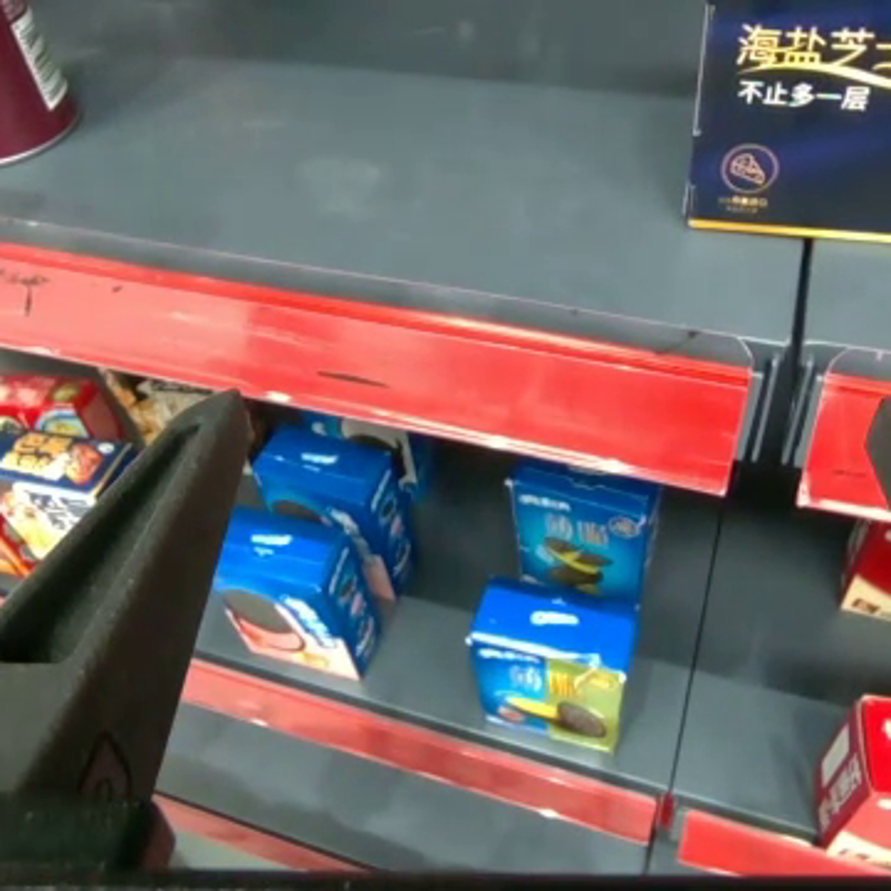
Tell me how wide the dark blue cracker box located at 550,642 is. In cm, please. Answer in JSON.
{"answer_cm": 9.5}

